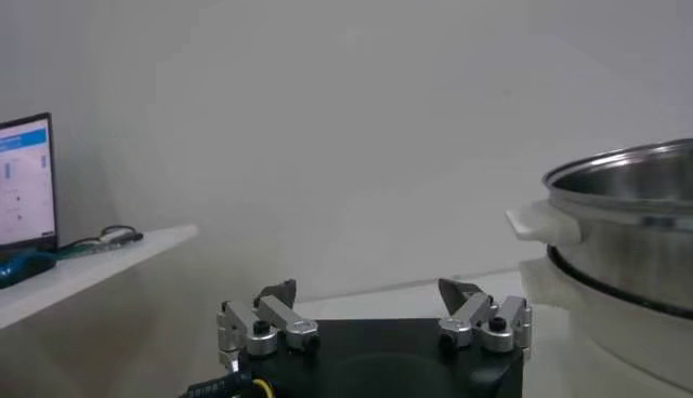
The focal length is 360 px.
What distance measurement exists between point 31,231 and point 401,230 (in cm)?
66.5

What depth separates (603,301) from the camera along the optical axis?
0.860ft

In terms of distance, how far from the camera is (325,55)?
636mm

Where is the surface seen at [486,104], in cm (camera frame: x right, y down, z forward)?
(23.8, -17.1, 61.7)

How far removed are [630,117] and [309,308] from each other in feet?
2.16

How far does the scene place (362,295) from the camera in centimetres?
69.0

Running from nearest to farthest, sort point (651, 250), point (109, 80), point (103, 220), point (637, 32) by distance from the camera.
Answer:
1. point (651, 250)
2. point (637, 32)
3. point (109, 80)
4. point (103, 220)

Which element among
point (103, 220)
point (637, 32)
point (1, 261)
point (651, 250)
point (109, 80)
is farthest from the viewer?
point (103, 220)

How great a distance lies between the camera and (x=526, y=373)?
0.40 meters

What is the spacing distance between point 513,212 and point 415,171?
0.32m

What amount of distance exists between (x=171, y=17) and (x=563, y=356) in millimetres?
825

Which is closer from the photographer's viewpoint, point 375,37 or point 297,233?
point 375,37

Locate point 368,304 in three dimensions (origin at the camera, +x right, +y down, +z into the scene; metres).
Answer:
(0.034, 0.187, 0.653)

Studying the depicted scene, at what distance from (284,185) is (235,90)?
0.20m

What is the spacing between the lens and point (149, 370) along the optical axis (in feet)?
2.63

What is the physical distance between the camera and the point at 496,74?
60.6 centimetres

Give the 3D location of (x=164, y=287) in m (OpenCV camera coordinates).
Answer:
(-0.400, 0.182, 0.760)

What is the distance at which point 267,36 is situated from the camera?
2.109ft

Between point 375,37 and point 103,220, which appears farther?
point 103,220

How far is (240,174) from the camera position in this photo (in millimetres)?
696

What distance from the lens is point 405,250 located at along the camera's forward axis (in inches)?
26.94

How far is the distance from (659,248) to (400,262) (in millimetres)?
488

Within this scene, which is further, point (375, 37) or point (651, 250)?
point (375, 37)
